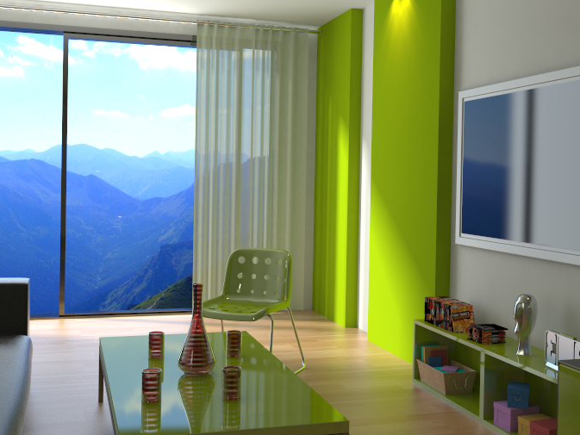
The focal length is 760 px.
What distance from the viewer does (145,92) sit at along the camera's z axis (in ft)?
41.7

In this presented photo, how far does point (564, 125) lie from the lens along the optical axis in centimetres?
363

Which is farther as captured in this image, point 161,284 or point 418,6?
point 161,284

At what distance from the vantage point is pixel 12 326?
4.26 meters

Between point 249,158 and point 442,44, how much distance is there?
8.33 ft

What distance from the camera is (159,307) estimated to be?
12.9 m

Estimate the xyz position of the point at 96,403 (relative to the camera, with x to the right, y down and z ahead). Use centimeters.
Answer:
(-103, 99, 415)

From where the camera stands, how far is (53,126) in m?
12.4

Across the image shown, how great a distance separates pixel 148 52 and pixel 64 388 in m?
9.10

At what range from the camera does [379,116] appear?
222 inches

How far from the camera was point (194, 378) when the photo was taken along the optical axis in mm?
3349

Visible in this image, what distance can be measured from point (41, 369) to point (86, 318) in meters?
1.77

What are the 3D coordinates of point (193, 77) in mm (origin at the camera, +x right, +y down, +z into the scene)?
(-1613, -2338, 12774)

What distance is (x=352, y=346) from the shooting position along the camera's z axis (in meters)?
5.63

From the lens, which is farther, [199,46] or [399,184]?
[199,46]

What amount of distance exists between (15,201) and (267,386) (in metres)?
9.99

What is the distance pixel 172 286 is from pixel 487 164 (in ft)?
30.4

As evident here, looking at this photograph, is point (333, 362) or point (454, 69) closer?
point (454, 69)

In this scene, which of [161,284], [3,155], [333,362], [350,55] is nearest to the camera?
[333,362]

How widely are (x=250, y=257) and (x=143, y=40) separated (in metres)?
2.62

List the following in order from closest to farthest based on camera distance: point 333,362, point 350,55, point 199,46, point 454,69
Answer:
point 454,69, point 333,362, point 350,55, point 199,46

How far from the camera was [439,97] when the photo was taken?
4721 mm

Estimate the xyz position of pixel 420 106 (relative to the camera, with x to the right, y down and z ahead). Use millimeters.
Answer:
(856, -731, 4979)
